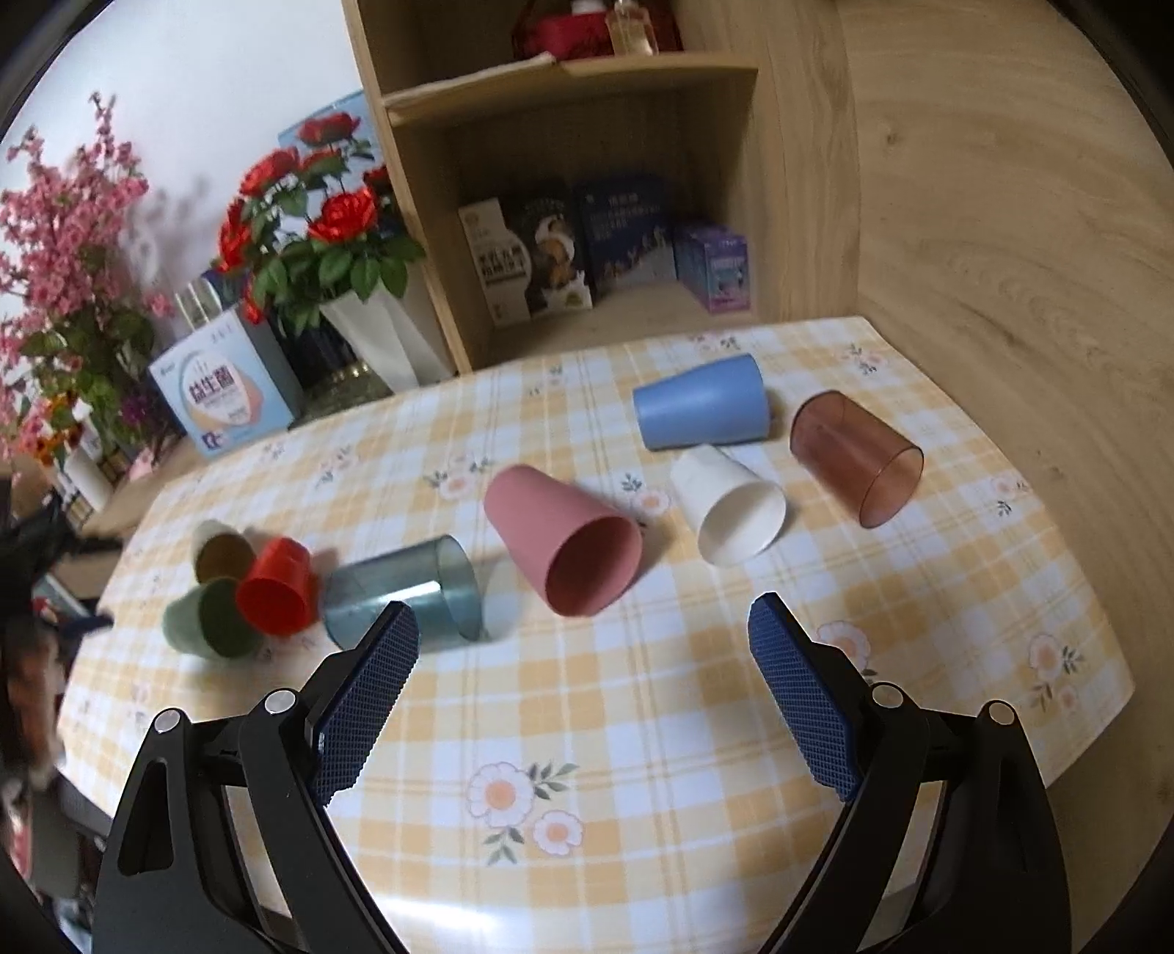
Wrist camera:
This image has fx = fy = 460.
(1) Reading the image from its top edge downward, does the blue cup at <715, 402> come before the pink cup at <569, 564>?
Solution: yes
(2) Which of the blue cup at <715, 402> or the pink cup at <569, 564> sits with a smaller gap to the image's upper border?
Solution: the blue cup
